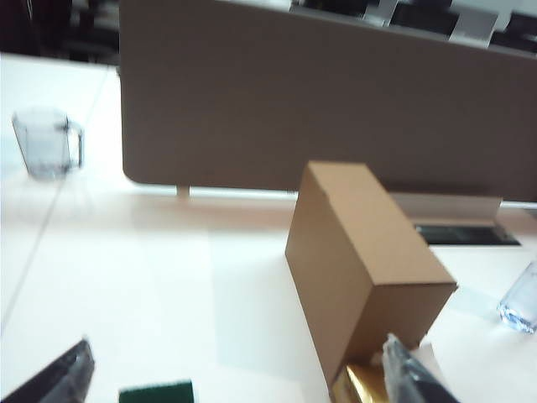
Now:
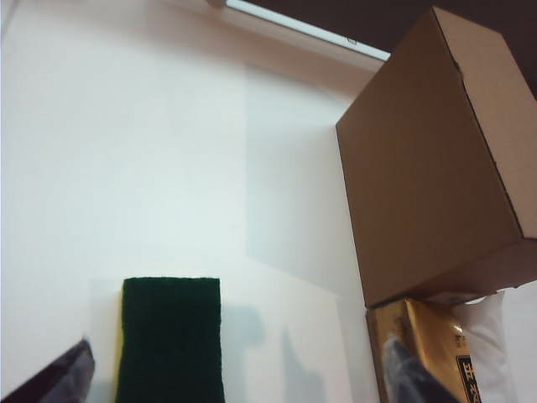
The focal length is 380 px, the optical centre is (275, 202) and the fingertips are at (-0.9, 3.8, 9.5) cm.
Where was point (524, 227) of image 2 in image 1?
[374, 279]
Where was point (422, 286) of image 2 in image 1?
[351, 350]
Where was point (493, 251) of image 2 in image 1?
[366, 301]
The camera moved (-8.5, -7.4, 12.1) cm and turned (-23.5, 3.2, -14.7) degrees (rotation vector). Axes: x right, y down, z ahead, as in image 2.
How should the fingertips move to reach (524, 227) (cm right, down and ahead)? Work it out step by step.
Match in image 1: (374, 279)
Lens distortion: small
Corrected for the turn = (374, 279) rotated by (23.5, -3.2, 14.7) degrees = (348, 142)
Disparity in x = 348 - 524 = -176 px
Pixels from centre = 348 - 275 = 73 px
Depth = (focal length * move right - pixels from centre * move ahead) / disparity = (380 * (-8.5) - 73 * 12.1) / (-176) = (-3230 - 883.3) / (-176) = -4113.3 / (-176) = 23.4 cm
Right of the camera = (x - centre x) * depth / focal length = (524 - 275) * 23.4 / 380 = 15.3 cm
Down from the camera = (y - centre y) * depth / focal length = (227 - 202) * 23.4 / 380 = 1.5 cm
From the fingertips = (right, down, depth) - fingertips = (15.3, 1.5, 23.4) - (-0.9, 3.8, 9.5) = (16.2, -2.3, 13.9) cm
Would closing now pinch that exact spot? no
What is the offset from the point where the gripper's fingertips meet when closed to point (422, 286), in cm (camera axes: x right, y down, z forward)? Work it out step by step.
Match in image 1: (351, 350)
Lens distortion: small
Corrected for the turn = (351, 350) rotated by (23.5, -3.2, 14.7) degrees = (307, 199)
Disparity in x = 307 - 422 = -115 px
Pixels from centre = 307 - 275 = 32 px
Depth = (focal length * move right - pixels from centre * move ahead) / disparity = (380 * (-8.5) - 32 * 12.1) / (-115) = (-3230 - 387.2) / (-115) = -3617.2 / (-115) = 31.5 cm
Right of the camera = (x - centre x) * depth / focal length = (422 - 275) * 31.5 / 380 = 12.2 cm
Down from the camera = (y - centre y) * depth / focal length = (286 - 202) * 31.5 / 380 = 7.0 cm
From the fingertips = (right, down, depth) - fingertips = (12.2, 7.0, 31.5) - (-0.9, 3.8, 9.5) = (13.1, 3.2, 22.0) cm
Would closing now pinch that exact spot? no
